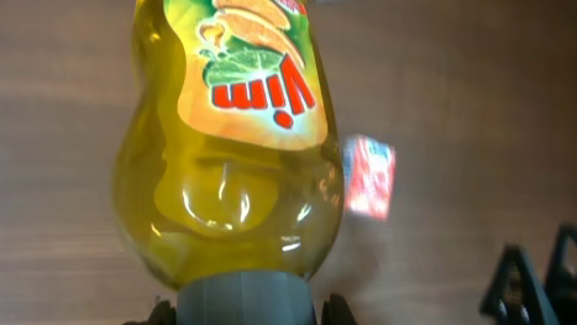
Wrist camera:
Give me the range from the camera to the spot at (x=571, y=308). Give it in centimeters. Just the number. 42.9
Give me the range from the camera to the spot at (x=122, y=115). Give it in centimeters. Just the number. 39.2
Give me the range from the camera to the spot at (x=88, y=12). Give it in centimeters. Just the number. 38.1
Give me the range from the camera to the spot at (x=397, y=30). Give it in centimeters. Just the number. 59.5
Give me the range from the camera to the spot at (x=350, y=33). Give it in centimeters. Just the number. 54.9
Give me the range from the camera to the spot at (x=412, y=174). Give it in centimeters. Just the number. 59.4
Would the spot at (x=66, y=98) be more than 52 centimeters from the camera in this shot? No.
